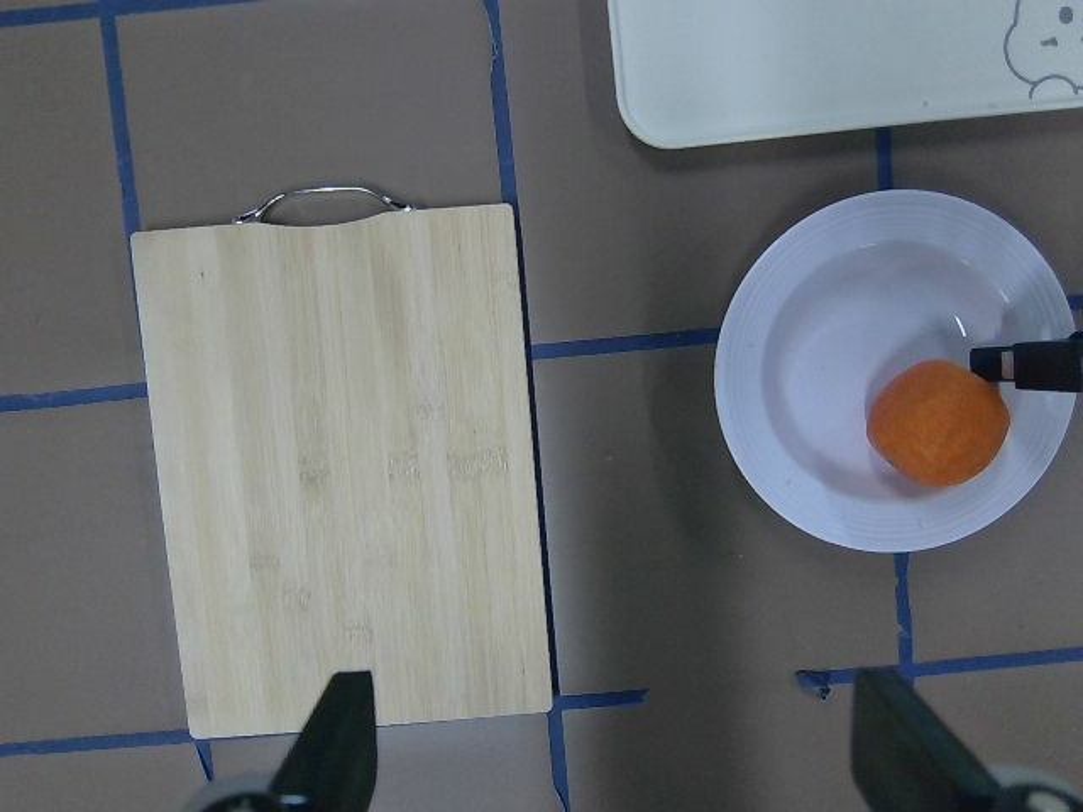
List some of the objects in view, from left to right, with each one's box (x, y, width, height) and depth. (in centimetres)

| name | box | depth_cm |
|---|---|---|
| wooden cutting board | [132, 205, 420, 533] | 50.5 |
| white plastic tray | [609, 0, 474, 149] | 49.3 |
| white plate | [714, 189, 361, 362] | 49.7 |
| orange fruit | [866, 360, 144, 127] | 45.7 |

